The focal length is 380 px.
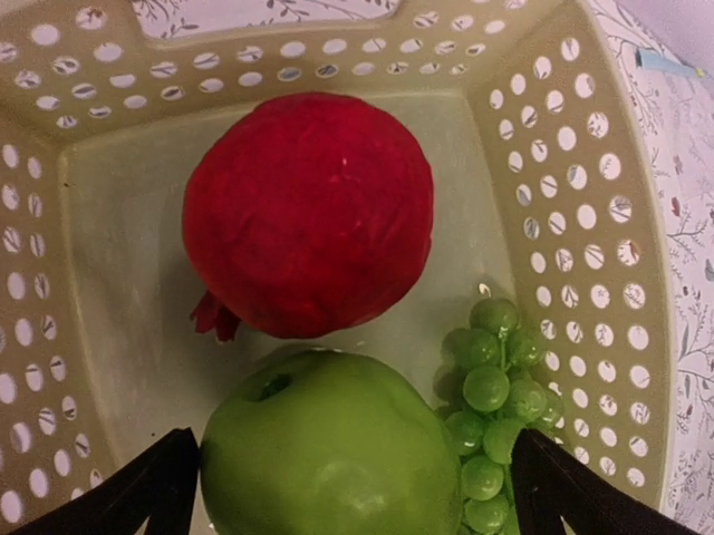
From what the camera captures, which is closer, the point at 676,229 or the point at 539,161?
the point at 539,161

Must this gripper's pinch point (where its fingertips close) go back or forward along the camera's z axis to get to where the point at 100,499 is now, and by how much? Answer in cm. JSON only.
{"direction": "back", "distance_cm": 3.9}

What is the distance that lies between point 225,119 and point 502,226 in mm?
131

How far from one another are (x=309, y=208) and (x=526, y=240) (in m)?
0.11

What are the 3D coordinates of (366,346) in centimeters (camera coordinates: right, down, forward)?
(0.5, 3.4, 15.3)

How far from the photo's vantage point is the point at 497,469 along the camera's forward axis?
12.7 centimetres

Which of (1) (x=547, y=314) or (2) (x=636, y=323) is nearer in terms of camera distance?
(2) (x=636, y=323)

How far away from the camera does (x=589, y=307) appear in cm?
12.4

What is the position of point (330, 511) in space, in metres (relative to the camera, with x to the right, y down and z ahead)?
(-0.005, 0.055, 0.072)

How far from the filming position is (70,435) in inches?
3.91

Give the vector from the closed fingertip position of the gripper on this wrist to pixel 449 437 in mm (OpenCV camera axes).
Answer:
(28, 0, 9)

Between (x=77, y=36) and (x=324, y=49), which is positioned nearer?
(x=77, y=36)

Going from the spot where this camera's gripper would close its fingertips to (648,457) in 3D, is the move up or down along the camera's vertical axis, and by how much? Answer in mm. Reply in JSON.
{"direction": "down", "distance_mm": 20}

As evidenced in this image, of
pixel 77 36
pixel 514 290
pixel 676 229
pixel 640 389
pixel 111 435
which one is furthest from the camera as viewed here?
pixel 676 229

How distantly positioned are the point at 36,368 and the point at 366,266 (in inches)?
4.40

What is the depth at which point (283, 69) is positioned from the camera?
0.13 m

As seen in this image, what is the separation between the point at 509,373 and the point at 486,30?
0.14 meters

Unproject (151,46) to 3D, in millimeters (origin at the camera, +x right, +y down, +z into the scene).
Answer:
(-61, -66, 91)

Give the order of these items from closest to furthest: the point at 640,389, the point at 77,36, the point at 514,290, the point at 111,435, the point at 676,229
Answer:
the point at 77,36
the point at 640,389
the point at 111,435
the point at 514,290
the point at 676,229

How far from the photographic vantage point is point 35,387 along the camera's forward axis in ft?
0.29

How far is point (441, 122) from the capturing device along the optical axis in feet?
0.55

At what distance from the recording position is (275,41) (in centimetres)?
10.8

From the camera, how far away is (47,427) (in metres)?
0.09

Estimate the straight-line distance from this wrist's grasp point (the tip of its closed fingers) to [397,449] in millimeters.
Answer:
16

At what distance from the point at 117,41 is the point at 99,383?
4.96 inches

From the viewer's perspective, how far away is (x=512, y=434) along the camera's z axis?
126 mm

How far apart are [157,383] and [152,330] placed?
0.071 ft
